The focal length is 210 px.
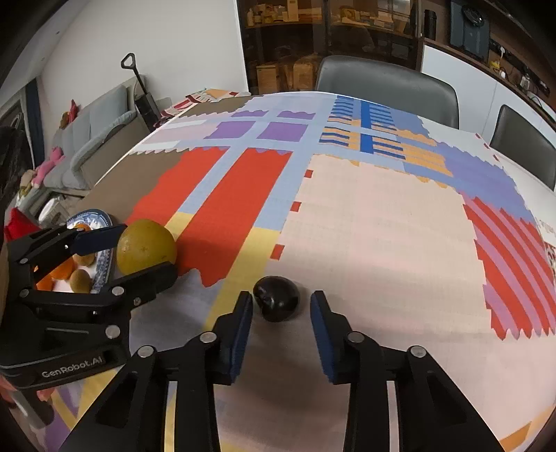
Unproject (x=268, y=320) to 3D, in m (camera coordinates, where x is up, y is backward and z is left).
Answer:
(-0.047, -0.119, 0.007)

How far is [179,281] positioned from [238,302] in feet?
0.23

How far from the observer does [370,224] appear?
0.17 metres

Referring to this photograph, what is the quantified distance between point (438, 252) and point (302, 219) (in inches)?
4.79

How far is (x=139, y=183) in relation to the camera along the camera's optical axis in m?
0.24

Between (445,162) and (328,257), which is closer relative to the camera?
(328,257)

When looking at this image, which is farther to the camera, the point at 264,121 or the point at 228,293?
the point at 264,121

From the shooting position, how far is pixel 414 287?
131 millimetres

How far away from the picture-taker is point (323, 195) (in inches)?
7.53

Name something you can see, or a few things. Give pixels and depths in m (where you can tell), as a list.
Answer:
- grey sofa (87, 146)
- dark plum (276, 303): 0.113 m

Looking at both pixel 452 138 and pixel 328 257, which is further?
pixel 452 138

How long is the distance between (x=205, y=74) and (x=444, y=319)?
68.56 inches

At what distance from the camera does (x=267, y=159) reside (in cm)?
23.4

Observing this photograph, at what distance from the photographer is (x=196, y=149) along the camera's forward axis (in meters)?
0.27

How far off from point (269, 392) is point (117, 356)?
0.274 feet

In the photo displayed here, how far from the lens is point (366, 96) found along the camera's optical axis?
0.38 meters

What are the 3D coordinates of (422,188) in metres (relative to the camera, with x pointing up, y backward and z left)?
(0.055, -0.193, -0.153)

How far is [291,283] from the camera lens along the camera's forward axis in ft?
0.40
